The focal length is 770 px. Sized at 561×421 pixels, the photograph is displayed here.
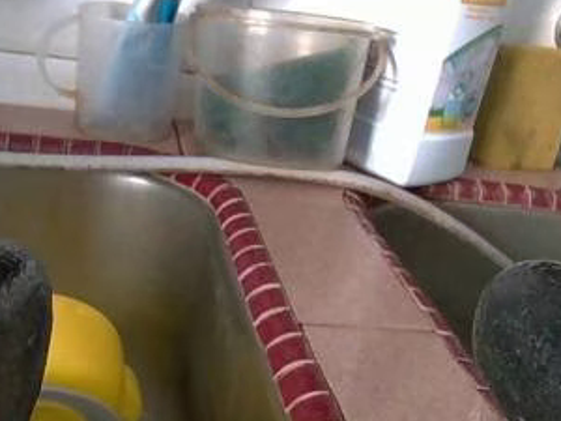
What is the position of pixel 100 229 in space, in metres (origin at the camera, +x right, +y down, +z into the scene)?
(-0.115, 0.011, 0.470)

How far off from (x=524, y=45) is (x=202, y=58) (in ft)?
0.825

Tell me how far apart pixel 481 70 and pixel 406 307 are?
210 millimetres

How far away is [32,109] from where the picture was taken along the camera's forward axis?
1.696ft

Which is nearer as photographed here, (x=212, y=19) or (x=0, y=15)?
(x=212, y=19)

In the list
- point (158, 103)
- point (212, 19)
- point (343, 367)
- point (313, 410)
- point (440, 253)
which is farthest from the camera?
point (440, 253)

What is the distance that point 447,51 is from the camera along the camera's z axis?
47.1 centimetres

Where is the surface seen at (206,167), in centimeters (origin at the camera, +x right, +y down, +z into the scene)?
(-4.6, -2.7, 45.7)

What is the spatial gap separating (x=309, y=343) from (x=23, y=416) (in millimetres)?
224

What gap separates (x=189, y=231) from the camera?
0.452 m

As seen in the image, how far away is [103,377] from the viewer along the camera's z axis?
1.280 feet

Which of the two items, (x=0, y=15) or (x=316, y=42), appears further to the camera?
(x=0, y=15)

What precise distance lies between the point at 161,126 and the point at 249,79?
0.080 metres

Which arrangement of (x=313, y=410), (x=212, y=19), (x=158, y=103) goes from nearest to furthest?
1. (x=313, y=410)
2. (x=212, y=19)
3. (x=158, y=103)

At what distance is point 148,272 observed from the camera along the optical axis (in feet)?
1.557

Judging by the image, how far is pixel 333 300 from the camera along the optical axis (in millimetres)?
346

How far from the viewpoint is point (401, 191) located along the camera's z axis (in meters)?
0.491

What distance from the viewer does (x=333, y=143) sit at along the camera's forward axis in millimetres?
469

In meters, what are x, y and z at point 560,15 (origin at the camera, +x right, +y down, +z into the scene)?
(0.208, -0.146, 0.587)

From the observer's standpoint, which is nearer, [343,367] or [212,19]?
[343,367]

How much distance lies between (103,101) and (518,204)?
29.6 centimetres

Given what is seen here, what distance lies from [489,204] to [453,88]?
95 mm

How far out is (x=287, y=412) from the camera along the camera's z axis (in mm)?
278
